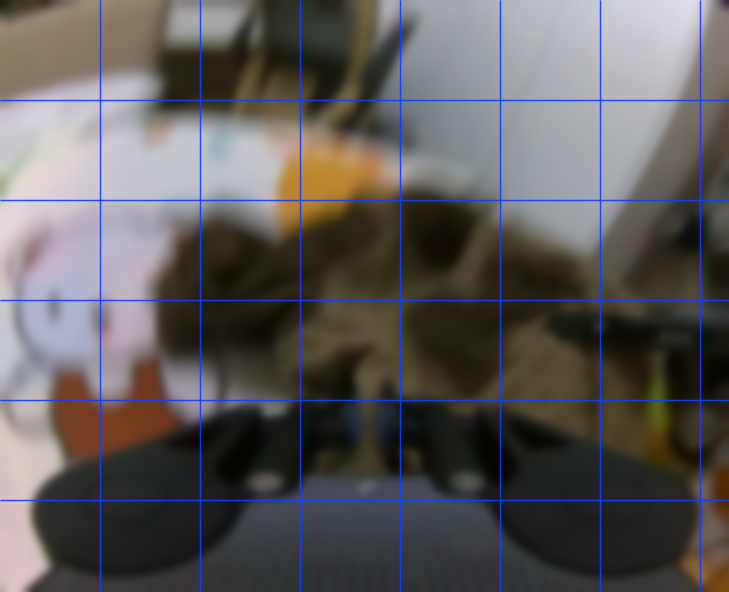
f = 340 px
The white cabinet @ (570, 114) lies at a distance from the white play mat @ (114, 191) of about 89 centimetres.
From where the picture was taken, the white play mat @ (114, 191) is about 28 centimetres away.
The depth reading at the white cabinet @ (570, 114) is 62 centimetres.
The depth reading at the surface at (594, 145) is 59 centimetres.
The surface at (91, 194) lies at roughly 26 centimetres from the camera.
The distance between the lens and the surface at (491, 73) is 78 centimetres.
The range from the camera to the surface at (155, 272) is 24 centimetres.
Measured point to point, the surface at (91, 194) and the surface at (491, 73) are 100 centimetres apart.
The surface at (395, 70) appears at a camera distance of 114 centimetres.
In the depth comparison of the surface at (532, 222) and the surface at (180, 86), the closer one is the surface at (532, 222).
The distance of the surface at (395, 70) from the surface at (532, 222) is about 86 centimetres.
